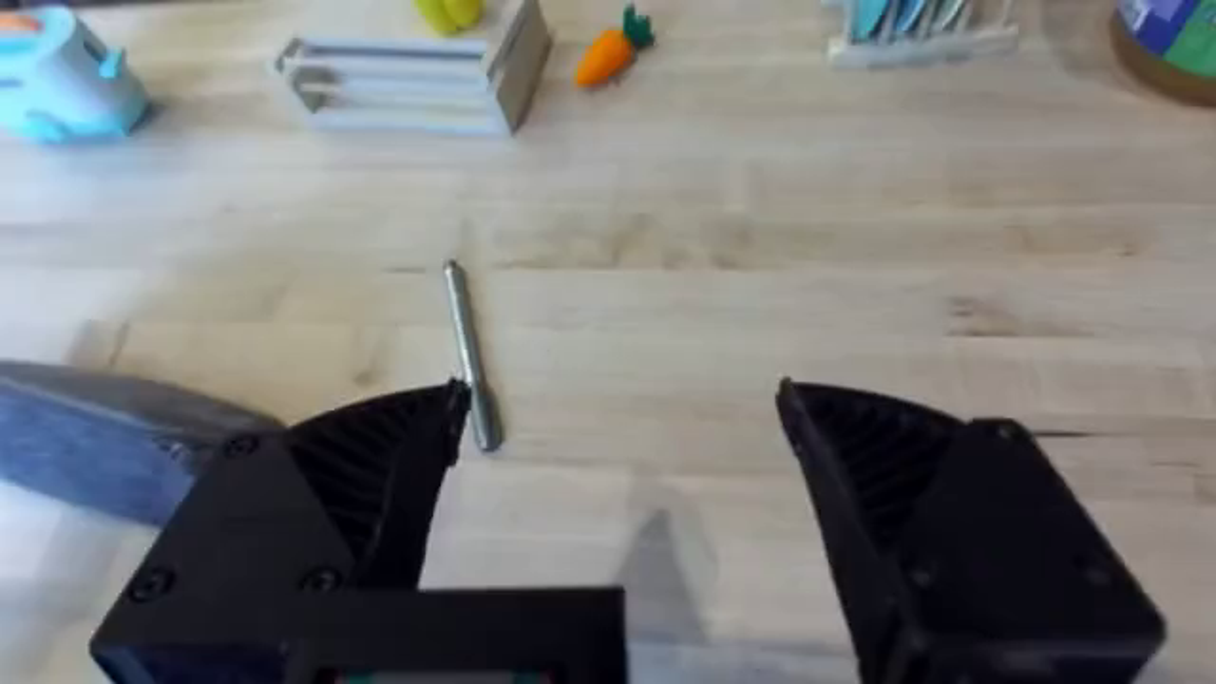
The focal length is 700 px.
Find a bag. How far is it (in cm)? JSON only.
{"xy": [114, 437], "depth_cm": 37.0}
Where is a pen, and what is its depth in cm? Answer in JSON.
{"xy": [470, 361], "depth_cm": 44.4}
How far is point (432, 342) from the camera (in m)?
0.463
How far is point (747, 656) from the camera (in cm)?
35.2
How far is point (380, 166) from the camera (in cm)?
54.3
